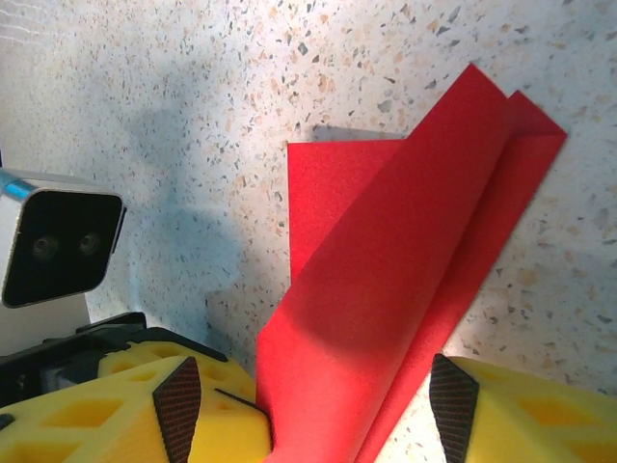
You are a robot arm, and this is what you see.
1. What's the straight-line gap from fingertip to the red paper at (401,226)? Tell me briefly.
The separation between the fingertips and the red paper at (401,226) measures 42 mm.
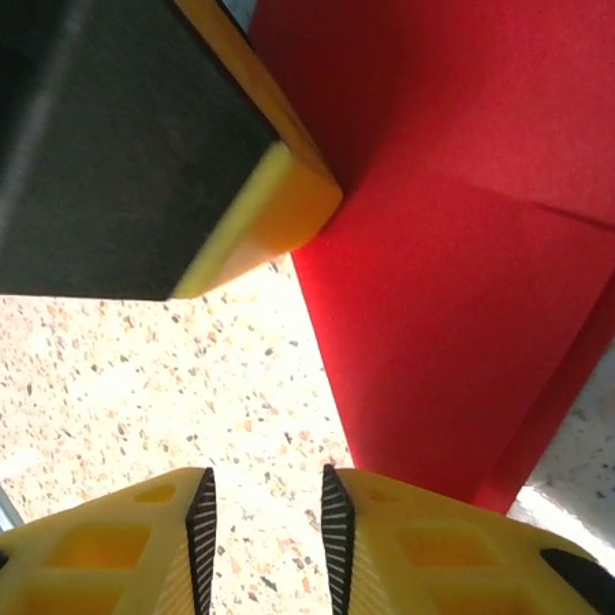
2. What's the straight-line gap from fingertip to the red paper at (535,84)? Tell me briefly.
The separation between the fingertips and the red paper at (535,84) measures 84 mm.
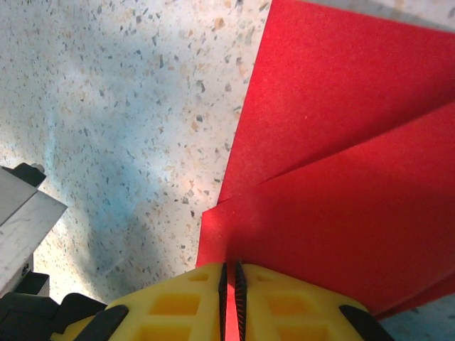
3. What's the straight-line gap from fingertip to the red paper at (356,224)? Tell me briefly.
The separation between the fingertips and the red paper at (356,224) measures 47 mm.
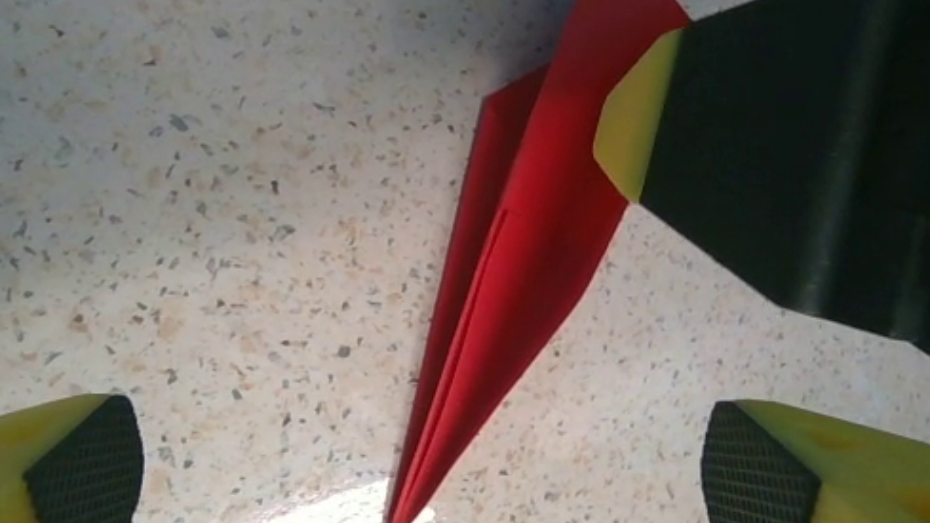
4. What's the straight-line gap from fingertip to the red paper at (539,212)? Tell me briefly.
The separation between the fingertips and the red paper at (539,212) measures 138 mm.
